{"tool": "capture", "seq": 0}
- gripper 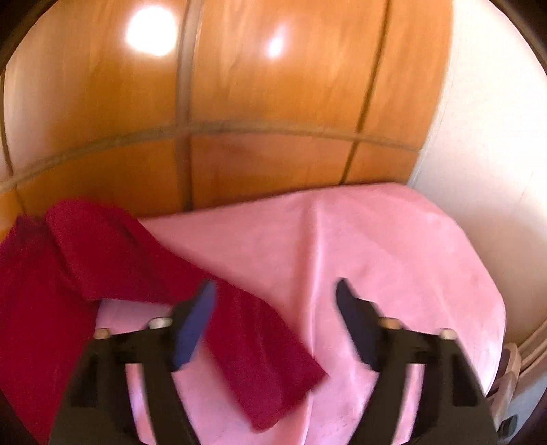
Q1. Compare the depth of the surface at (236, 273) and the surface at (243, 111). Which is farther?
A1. the surface at (243, 111)

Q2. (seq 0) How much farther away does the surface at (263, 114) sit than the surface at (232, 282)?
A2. roughly 7 centimetres

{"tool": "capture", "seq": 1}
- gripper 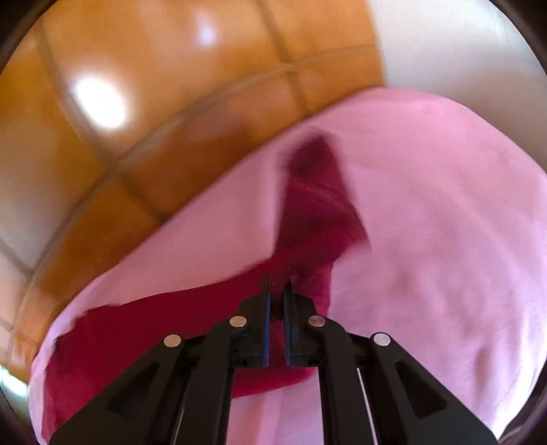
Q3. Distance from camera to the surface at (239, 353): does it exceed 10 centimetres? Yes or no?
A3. no

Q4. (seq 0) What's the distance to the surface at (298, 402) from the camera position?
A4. roughly 15 centimetres

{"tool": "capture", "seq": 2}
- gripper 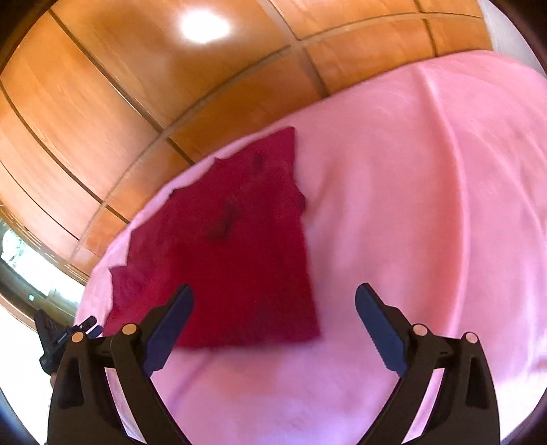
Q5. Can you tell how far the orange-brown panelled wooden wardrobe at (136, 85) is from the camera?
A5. roughly 32 centimetres

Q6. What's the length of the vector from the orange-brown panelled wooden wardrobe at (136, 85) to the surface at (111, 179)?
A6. roughly 30 centimetres

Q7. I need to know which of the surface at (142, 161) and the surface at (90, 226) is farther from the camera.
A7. the surface at (90, 226)

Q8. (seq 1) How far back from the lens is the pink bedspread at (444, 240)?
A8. roughly 16 centimetres

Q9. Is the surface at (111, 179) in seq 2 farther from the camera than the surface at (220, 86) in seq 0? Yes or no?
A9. yes

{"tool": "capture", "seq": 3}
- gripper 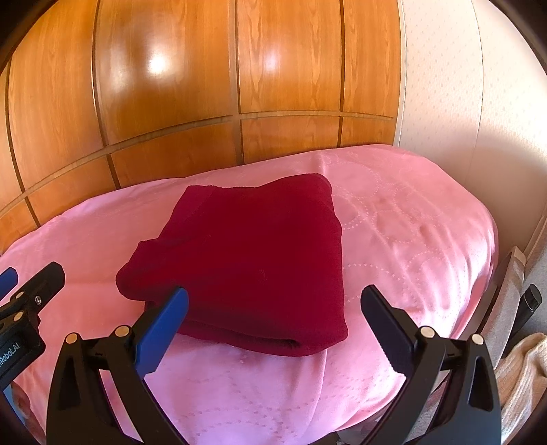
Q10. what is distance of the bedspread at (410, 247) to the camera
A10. roughly 26 centimetres

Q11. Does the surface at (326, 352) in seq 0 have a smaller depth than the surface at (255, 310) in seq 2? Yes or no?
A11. no

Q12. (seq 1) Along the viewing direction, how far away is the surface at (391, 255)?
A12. roughly 18 centimetres

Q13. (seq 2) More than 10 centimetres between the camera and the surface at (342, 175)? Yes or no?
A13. yes

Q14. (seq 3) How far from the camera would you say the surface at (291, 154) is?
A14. roughly 64 centimetres

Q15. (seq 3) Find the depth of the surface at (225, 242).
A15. roughly 20 centimetres

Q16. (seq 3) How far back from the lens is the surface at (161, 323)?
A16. roughly 8 centimetres

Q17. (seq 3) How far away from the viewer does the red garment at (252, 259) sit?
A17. roughly 18 centimetres

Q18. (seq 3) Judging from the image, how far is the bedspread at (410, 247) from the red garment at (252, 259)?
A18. roughly 23 centimetres

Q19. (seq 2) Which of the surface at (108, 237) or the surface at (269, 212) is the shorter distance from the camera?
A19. the surface at (269, 212)

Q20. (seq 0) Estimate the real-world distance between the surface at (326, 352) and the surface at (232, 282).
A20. roughly 14 centimetres

